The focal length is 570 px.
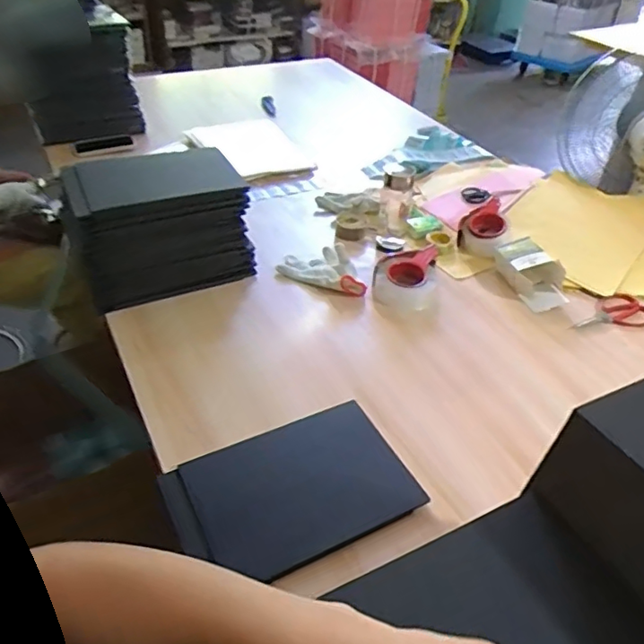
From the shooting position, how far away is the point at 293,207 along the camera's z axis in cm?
144.3

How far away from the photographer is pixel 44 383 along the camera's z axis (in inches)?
56.73

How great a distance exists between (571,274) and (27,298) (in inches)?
51.25

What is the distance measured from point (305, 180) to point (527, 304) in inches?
28.42

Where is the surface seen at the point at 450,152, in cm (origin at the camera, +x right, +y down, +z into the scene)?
(38.2, -50.2, 170.3)

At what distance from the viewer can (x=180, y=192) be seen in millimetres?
1079

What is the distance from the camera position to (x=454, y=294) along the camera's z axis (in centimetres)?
117.4

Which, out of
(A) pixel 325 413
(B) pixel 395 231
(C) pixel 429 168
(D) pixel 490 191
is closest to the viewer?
(A) pixel 325 413

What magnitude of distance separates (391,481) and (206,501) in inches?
10.16

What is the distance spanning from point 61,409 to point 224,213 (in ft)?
2.403

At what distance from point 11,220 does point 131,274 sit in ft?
1.593

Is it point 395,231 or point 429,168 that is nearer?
point 395,231

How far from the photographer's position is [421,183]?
1546 mm

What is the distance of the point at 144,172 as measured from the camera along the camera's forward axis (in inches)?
41.55

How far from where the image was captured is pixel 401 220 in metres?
1.274

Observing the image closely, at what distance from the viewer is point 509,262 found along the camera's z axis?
47.88 inches

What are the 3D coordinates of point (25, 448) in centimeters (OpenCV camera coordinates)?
(-76.8, 32.6, 148.7)

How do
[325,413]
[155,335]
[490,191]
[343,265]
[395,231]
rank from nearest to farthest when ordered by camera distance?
[325,413] < [155,335] < [343,265] < [395,231] < [490,191]

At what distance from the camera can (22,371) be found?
140.7cm

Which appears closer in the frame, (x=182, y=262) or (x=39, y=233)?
(x=182, y=262)

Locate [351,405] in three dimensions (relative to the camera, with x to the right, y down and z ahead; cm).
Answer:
(4.6, 13.2, 90.1)

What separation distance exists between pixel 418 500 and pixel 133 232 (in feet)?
2.292
